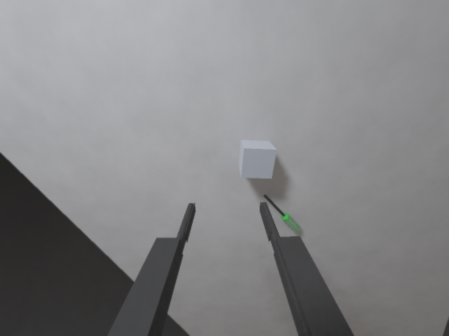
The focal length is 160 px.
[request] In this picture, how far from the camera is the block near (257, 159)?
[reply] The depth is 21.4 cm.
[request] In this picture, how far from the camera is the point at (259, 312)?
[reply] The depth is 45.2 cm.
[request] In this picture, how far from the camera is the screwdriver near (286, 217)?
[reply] The depth is 29.1 cm.
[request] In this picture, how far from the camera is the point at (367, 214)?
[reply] The depth is 30.5 cm.
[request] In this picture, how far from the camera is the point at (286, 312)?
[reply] The depth is 45.1 cm.
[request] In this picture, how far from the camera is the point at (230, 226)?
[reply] The depth is 32.0 cm.
